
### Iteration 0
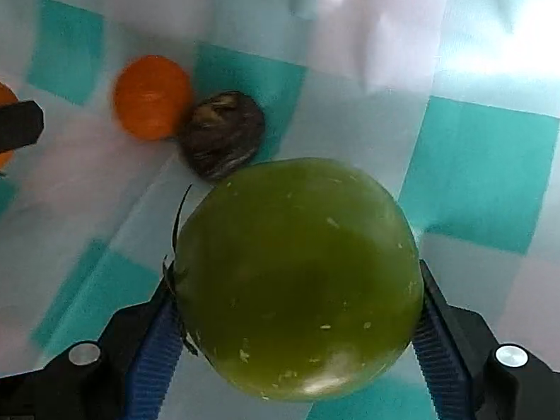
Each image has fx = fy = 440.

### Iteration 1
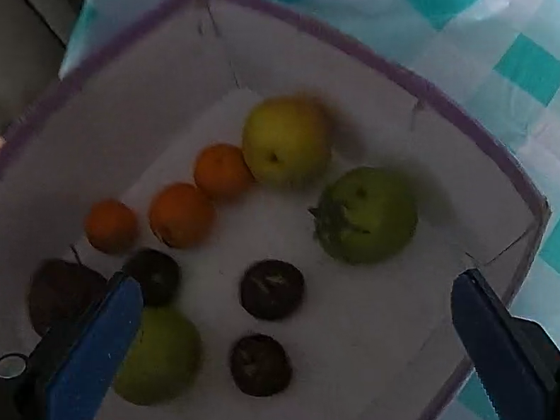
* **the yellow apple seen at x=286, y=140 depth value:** 26.7 cm.
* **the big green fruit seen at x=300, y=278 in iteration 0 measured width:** 5.6 cm.
